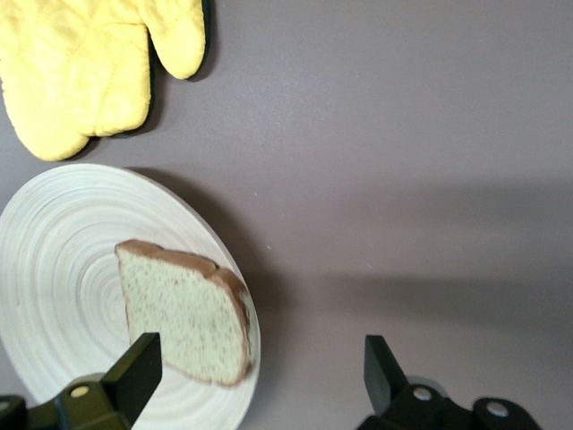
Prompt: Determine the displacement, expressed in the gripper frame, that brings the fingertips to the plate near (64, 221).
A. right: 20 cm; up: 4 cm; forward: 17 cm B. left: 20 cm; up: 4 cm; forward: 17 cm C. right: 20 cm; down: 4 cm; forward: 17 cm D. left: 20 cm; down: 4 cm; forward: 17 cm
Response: B

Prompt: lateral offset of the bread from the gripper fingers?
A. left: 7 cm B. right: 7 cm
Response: A

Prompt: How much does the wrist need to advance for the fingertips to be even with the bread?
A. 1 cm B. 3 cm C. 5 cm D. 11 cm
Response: D

